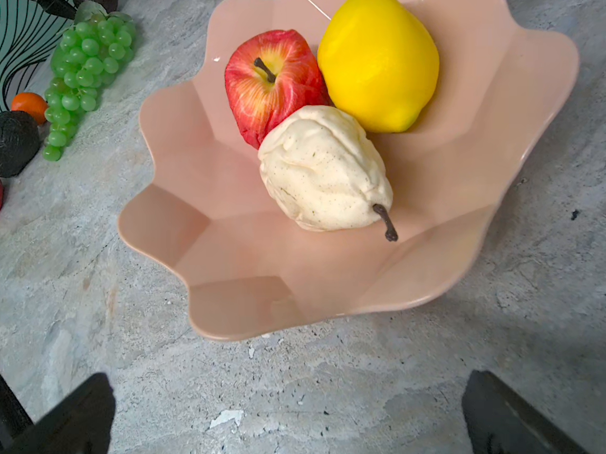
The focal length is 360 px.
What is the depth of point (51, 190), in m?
0.41
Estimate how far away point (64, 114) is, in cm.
43.1
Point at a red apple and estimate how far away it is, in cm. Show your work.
Position in the image: (275, 82)
Edge pixels: (231, 107), (315, 57)
Size in the image = √((315 - 231)² + (107 - 57)²) = 98 px
Real size ≈ 5.9 cm
Depth = focal length · real size / size in the image = 360 · 5.9 / 98 = 21.7 cm
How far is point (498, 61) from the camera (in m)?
0.18
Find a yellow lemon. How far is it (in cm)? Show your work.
Position in the image: (376, 47)
Edge pixels: (329, 23), (427, 102)
Size in the image = √((427 - 329)² + (102 - 23)²) = 126 px
Real size ≈ 7.0 cm
Depth = focal length · real size / size in the image = 360 · 7.0 / 126 = 20.0 cm
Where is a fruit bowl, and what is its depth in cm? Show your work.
Position in the image: (268, 276)
Edge pixels: (172, 270), (509, 11)
Size in the image = √((509 - 172)² + (270 - 11)²) = 425 px
Real size ≈ 21.6 cm
Depth = focal length · real size / size in the image = 360 · 21.6 / 425 = 18.3 cm
